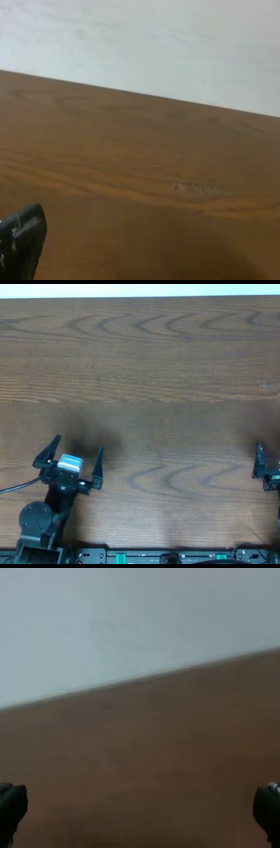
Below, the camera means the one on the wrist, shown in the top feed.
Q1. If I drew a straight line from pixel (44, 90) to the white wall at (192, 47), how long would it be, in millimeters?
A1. Around 331 millimeters.

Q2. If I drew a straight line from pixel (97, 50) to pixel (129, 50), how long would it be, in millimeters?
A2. Around 71 millimeters.

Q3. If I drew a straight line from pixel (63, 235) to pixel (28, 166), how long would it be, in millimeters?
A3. Around 129 millimeters.

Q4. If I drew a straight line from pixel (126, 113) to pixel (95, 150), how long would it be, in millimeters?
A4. Around 136 millimeters.

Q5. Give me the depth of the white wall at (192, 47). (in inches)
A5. Around 20.7 inches.

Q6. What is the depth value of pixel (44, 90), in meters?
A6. Around 0.564 meters.

